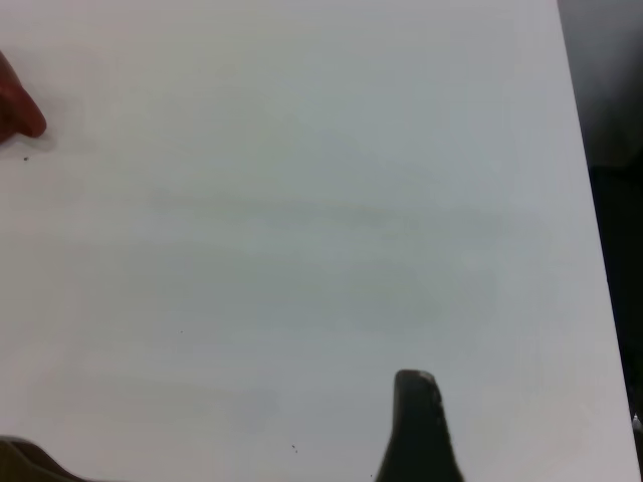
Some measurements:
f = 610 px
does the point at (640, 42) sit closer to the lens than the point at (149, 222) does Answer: no
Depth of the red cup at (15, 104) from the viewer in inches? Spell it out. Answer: twenty inches
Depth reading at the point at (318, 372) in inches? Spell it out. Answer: nineteen inches
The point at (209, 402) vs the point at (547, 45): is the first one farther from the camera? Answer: no
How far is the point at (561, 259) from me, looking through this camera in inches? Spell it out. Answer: twenty-one inches
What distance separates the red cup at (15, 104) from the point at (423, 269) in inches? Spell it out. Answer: fifteen inches
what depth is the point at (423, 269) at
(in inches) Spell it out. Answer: twenty inches
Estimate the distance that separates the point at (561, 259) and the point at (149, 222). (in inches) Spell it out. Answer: fourteen inches
